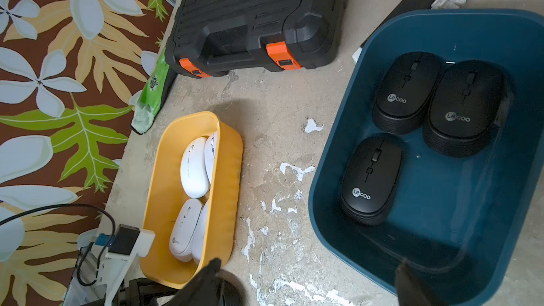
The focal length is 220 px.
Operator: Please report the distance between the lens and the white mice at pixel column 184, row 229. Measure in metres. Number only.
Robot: 0.375
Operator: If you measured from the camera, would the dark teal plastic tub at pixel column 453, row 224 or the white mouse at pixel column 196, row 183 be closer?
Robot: dark teal plastic tub
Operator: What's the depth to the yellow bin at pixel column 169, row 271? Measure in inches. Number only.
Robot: 13.9
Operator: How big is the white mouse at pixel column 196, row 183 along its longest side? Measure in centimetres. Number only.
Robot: 10.0
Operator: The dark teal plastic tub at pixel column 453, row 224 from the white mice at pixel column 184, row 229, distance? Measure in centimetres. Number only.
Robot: 38.6
